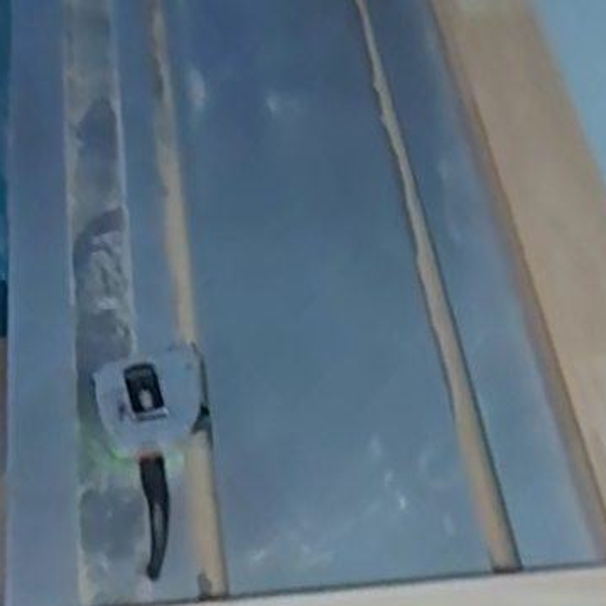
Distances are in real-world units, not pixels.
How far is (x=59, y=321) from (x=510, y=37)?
0.387 metres

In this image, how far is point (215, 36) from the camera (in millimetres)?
750

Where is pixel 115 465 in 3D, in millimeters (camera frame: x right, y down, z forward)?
(-106, 92, 548)

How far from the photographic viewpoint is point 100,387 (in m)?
0.541

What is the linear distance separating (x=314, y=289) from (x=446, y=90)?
19.6cm

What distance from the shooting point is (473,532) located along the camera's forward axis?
545mm

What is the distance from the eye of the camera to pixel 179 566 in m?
0.523

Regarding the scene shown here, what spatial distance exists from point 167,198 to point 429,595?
1.020 ft

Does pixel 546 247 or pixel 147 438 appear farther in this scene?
pixel 546 247

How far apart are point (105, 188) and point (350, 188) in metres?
0.167

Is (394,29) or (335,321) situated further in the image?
(394,29)

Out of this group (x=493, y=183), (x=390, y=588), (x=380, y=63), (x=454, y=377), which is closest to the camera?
(x=390, y=588)

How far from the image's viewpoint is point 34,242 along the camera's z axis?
62.7 centimetres

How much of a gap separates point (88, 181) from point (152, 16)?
18.5cm

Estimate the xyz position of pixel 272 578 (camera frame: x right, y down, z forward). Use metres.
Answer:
(-0.016, 0.145, 0.515)

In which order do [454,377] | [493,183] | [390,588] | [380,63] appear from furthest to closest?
[380,63], [493,183], [454,377], [390,588]

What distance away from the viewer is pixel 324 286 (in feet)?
2.096

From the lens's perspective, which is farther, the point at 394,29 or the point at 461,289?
the point at 394,29

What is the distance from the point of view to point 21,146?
0.668 meters

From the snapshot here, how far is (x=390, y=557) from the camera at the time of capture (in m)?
0.530

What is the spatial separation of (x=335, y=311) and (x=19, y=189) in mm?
224

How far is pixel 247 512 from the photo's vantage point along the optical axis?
0.536m

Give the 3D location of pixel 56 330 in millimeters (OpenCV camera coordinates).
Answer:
(-150, 16, 589)
